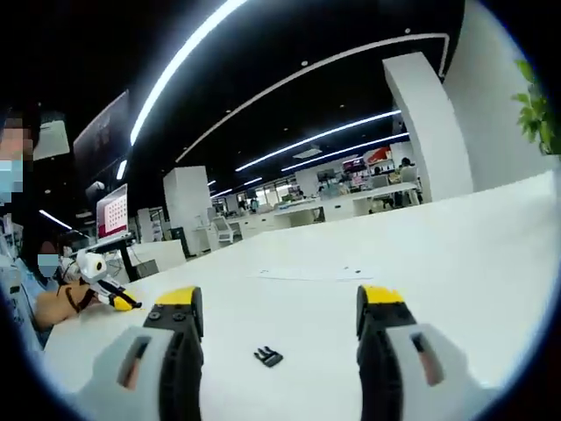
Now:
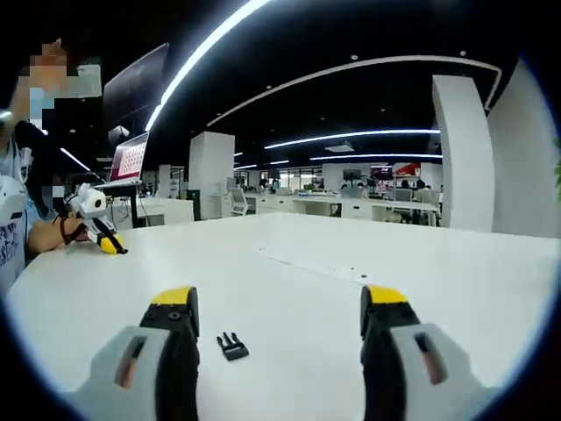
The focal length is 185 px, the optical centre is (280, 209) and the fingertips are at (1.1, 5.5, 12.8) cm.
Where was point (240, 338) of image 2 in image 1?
[273, 349]
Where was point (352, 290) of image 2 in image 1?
[349, 289]
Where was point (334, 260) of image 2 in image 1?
[327, 264]
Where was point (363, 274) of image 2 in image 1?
[357, 270]
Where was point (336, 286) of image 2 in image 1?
[334, 288]
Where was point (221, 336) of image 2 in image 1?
[257, 351]
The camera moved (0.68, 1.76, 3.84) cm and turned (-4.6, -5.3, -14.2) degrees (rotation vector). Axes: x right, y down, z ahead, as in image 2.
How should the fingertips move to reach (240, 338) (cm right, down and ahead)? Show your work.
Match in image 1: (273, 349)
Lens distortion: too large to triangulate
Depth by eye: about 13.6 cm
Right of the camera: about -3.6 cm
Down from the camera: about 11.8 cm
From the fingertips = (right, down, depth) - fingertips = (-3.6, 11.8, 13.6) - (1.1, 5.5, 12.8) = (-4.7, 6.3, 0.8) cm
Would closing now pinch that exact spot? no
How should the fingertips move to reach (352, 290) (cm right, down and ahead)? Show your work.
Match in image 1: (349, 289)
Lens distortion: too large to triangulate
Depth by eye: about 21.9 cm
Right of the camera: about 9.8 cm
Down from the camera: about 11.0 cm
From the fingertips = (right, down, depth) - fingertips = (9.8, 11.0, 21.9) - (1.1, 5.5, 12.8) = (8.7, 5.5, 9.1) cm
Would closing now pinch that exact spot? no
